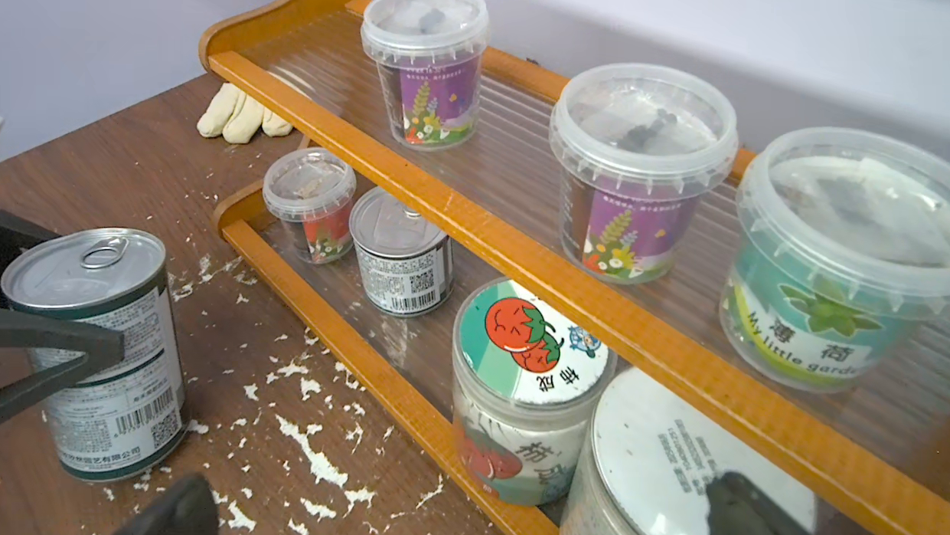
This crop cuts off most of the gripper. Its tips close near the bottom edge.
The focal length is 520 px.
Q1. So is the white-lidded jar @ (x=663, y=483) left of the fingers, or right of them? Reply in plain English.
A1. Looks like right.

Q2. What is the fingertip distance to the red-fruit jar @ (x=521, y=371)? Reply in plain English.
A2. It's 155 mm.

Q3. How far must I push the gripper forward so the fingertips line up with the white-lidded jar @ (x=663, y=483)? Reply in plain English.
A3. About 71 mm, forward only.

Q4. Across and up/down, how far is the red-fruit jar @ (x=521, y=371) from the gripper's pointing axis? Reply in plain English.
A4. Go 31 mm right and 84 mm down.

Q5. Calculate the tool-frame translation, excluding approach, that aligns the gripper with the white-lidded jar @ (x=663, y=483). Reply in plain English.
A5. Go 78 mm right and 85 mm down.

